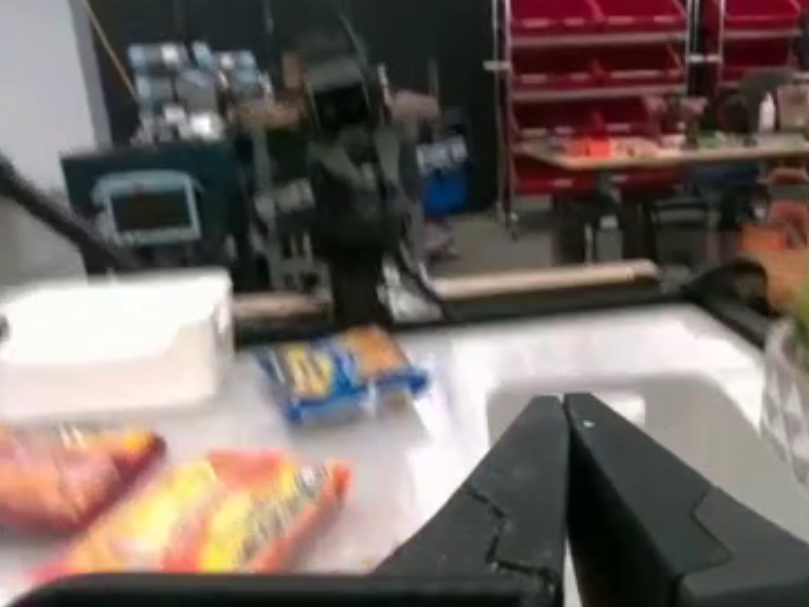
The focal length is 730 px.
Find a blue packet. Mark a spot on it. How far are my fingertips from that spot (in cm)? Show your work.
Where the fingertips would meet: pixel (556, 423), depth ≈ 10.9 cm
Blue packet: pixel (340, 374), depth ≈ 57.2 cm
Ahead = object depth - fingertip depth = 57.2 - 10.9 = 46.3 cm
Right of the fingertips ≈ -12.5 cm
Down from the fingertips ≈ 4.1 cm
Straight-line distance = sqrt(ahead^2 + right^2 + down^2) = sqrt(46.3^2 + (-12.5)^2 + 4.1^2) = 48.1 cm
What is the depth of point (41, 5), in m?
4.221
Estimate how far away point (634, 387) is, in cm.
44.1
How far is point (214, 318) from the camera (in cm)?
60.3
